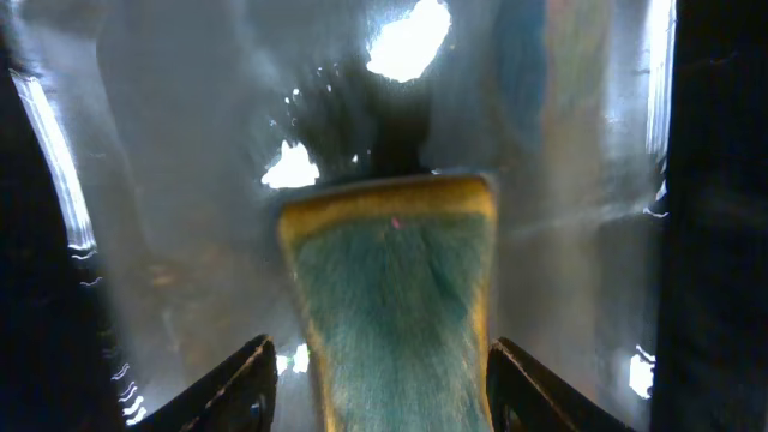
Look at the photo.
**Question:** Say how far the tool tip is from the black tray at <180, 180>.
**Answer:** approx. 7.6 cm

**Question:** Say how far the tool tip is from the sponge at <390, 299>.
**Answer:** approx. 2.9 cm

